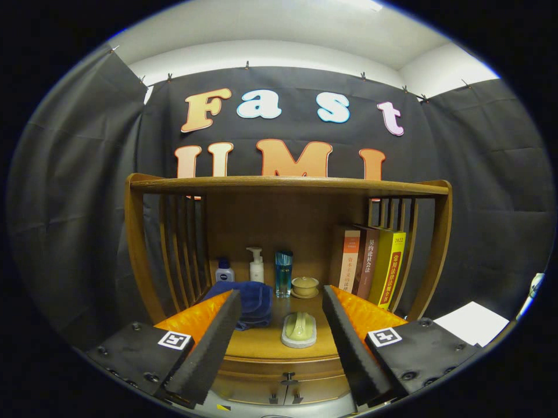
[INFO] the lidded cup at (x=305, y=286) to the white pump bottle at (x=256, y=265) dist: 17.0 cm
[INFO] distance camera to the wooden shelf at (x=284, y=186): 25.1 cm
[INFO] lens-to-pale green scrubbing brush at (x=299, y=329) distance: 32.4 cm
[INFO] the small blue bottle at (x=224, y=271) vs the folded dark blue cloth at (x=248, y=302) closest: the folded dark blue cloth
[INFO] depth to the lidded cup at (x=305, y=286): 52.7 cm
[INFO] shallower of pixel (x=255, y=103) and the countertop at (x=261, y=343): the countertop at (x=261, y=343)
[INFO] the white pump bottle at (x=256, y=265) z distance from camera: 56.7 cm
